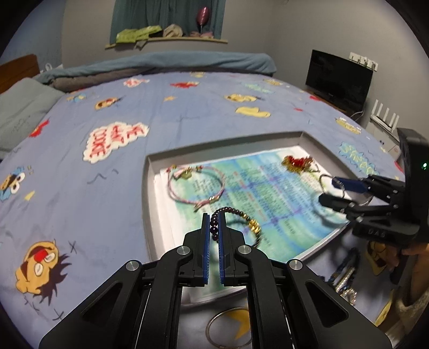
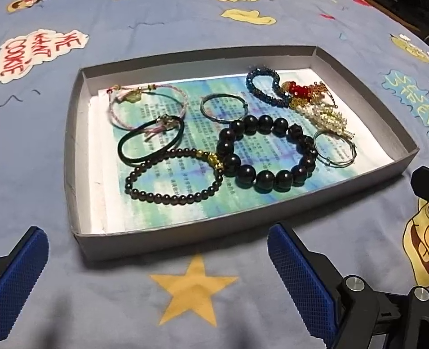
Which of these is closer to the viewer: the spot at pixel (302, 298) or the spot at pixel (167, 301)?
spot at pixel (302, 298)
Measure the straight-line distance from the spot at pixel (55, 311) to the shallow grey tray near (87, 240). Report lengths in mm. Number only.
56
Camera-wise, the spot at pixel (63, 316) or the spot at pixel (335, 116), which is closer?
spot at pixel (63, 316)
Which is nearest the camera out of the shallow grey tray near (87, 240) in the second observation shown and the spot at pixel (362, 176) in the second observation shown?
shallow grey tray near (87, 240) in the second observation shown
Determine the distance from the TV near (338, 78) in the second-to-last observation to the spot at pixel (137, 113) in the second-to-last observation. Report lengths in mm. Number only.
1647
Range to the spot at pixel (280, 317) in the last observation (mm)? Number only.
163
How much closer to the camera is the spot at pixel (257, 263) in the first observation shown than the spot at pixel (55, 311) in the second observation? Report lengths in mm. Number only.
71
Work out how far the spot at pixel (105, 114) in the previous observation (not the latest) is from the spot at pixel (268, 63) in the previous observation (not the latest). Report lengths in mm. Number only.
1194
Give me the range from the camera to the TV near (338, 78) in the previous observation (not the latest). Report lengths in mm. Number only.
989
